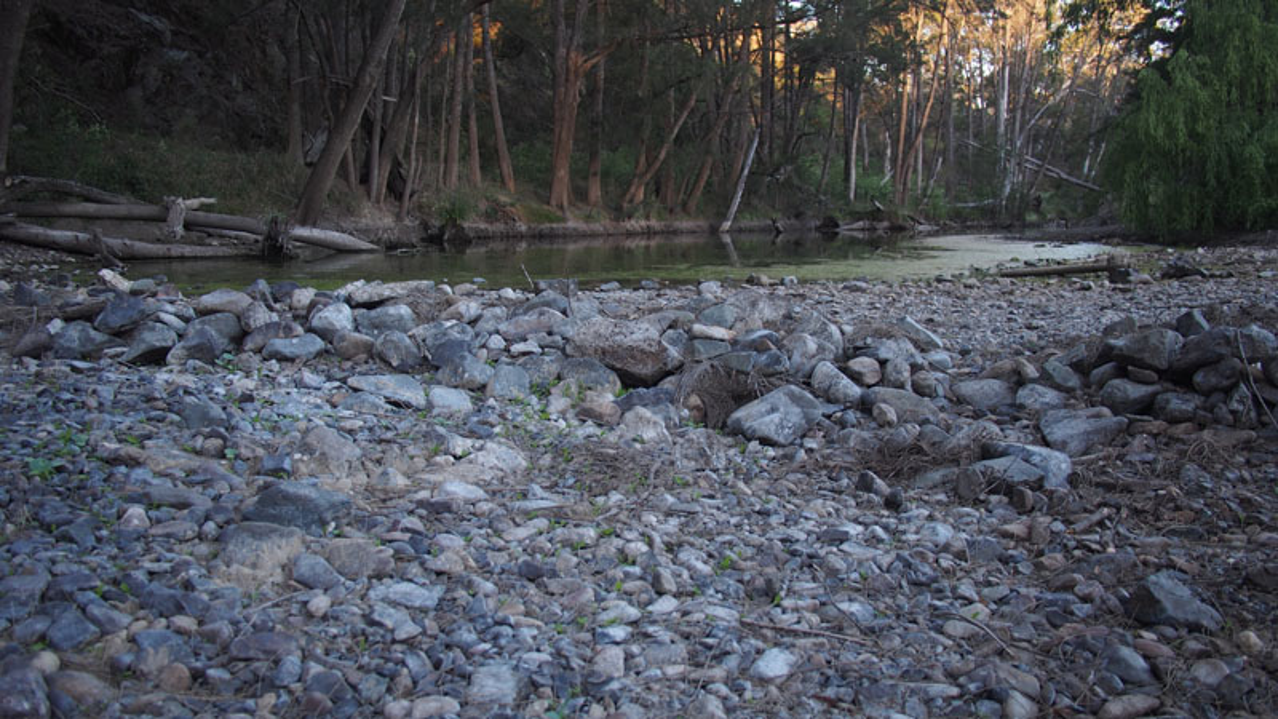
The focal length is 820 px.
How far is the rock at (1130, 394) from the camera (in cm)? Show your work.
Endpoints: (1099, 392), (1153, 402)
Physical span ≈ 32.4 cm
Span in the image = √((1153 - 1099)² + (402 - 392)²) = 55 px
Distance = focal length · physical span / span in the image = 820 · 32.4 / 55 = 483.1 cm
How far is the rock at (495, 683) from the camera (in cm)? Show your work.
Endpoints: (467, 686), (525, 686)
Physical span ≈ 15.5 cm
Span in the image = 525 - 467 = 58 px
Distance = focal length · physical span / span in the image = 820 · 15.5 / 58 = 219.1 cm
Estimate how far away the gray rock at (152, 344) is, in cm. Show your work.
Endpoints: (120, 360), (178, 335)
Physical span ≈ 41.3 cm
Span in the image = √((178 - 120)² + (360 - 335)²) = 63 px
Distance = focal length · physical span / span in the image = 820 · 41.3 / 63 = 537.6 cm
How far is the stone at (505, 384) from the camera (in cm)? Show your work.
Endpoints: (486, 386), (531, 386)
Physical span ≈ 28.7 cm
Span in the image = 531 - 486 = 45 px
Distance = focal length · physical span / span in the image = 820 · 28.7 / 45 = 523.0 cm
